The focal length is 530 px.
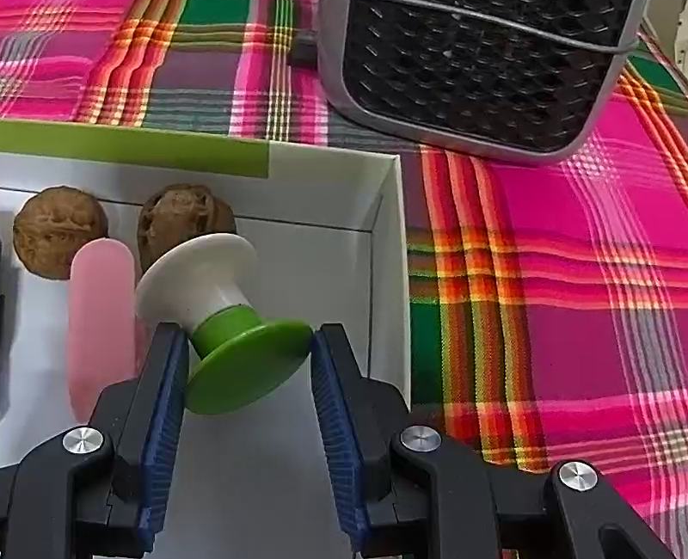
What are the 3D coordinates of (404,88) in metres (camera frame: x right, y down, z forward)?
(0.023, -0.065, 0.175)

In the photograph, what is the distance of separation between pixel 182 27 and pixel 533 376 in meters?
0.23

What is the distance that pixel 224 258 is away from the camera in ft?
0.40

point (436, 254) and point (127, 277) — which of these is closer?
point (127, 277)

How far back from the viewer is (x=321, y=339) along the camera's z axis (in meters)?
0.11

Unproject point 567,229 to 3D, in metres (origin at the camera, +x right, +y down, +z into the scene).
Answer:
(0.087, -0.017, 0.192)

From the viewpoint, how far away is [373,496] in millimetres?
77

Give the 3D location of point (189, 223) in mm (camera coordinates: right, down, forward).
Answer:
(-41, -15, 137)

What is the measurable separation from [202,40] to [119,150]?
11.4 cm

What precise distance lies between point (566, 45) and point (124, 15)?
8.70 inches

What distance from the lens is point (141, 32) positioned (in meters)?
0.23

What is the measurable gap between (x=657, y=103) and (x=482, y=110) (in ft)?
0.57

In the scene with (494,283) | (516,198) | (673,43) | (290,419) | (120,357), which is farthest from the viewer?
(673,43)

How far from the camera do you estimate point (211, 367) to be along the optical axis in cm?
10.4

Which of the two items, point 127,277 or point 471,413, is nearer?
point 127,277

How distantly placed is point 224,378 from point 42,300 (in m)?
0.07

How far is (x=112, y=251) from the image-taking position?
0.13 m

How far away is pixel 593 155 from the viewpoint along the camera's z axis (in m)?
0.23

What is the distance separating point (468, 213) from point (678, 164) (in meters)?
0.14

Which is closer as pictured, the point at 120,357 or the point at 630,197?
the point at 120,357

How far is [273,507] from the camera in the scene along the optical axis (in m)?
0.12

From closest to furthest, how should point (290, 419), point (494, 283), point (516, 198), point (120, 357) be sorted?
point (120, 357) → point (290, 419) → point (494, 283) → point (516, 198)

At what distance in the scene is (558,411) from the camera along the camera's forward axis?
15.3 cm
